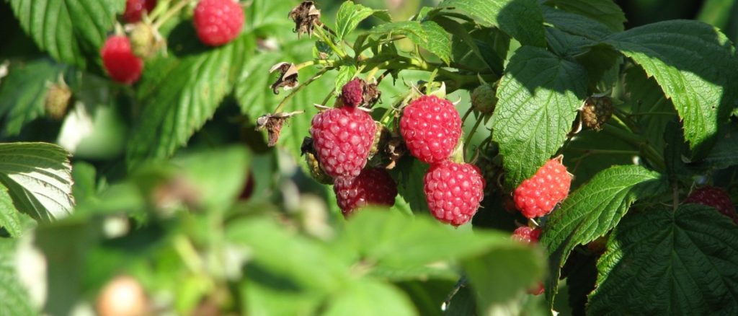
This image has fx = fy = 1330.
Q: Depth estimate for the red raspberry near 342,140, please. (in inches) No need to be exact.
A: Looks like 16 in.
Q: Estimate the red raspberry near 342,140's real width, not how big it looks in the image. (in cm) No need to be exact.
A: Something like 2 cm.
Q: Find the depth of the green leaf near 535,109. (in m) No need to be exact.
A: Somewhere near 0.43 m.
